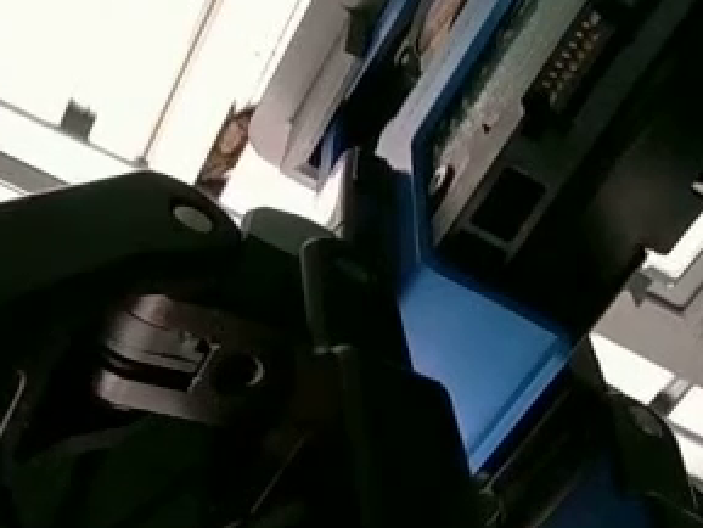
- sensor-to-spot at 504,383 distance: 12.5 centimeters
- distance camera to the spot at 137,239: 10.2 centimeters
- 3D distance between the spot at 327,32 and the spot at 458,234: 14.2 centimeters
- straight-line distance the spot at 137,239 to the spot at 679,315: 20.8 centimeters
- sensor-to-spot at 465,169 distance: 12.7 centimeters
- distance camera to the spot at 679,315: 27.3 centimeters
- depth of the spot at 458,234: 12.1 centimeters
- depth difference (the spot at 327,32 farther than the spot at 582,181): 13.6 centimeters
